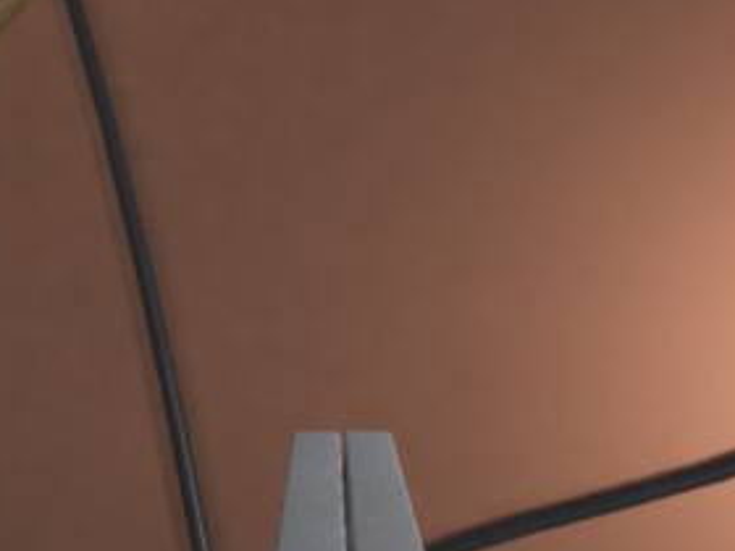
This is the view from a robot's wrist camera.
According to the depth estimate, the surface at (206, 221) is 0.269 metres from the camera.
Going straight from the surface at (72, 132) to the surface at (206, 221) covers 0.061 metres.
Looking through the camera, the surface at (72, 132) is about 0.276 metres away.
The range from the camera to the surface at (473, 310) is 0.260 metres.
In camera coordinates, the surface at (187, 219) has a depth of 0.269 metres.
